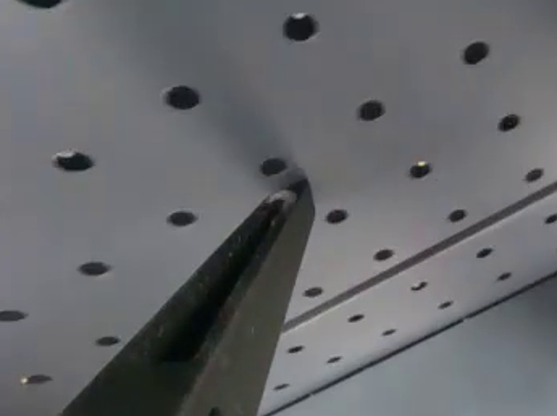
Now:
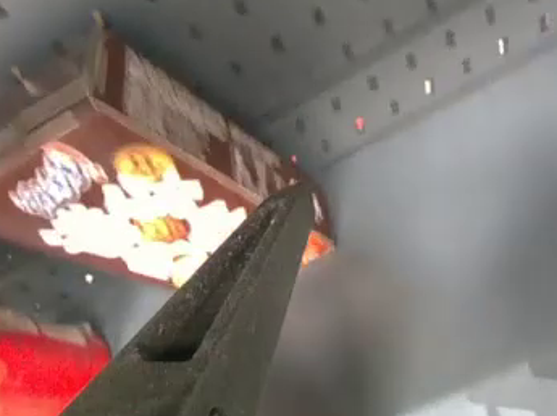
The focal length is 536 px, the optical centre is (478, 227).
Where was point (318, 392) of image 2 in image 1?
out of view
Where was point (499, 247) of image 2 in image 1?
out of view
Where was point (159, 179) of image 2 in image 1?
out of view
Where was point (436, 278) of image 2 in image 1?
out of view
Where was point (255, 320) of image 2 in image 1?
on the gripper
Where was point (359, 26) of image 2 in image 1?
hidden
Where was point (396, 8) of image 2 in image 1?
hidden
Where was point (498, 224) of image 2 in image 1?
out of view
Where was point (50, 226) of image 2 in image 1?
out of view
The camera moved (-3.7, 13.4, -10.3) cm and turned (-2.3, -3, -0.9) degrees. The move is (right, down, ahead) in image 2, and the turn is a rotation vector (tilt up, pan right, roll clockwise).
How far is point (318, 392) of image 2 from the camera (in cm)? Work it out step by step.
Same point in image 1: out of view, so can't triangulate
Estimated depth ≈ 27.6 cm
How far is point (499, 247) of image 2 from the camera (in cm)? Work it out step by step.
Same point in image 1: out of view, so can't triangulate
Estimated depth ≈ 27.4 cm
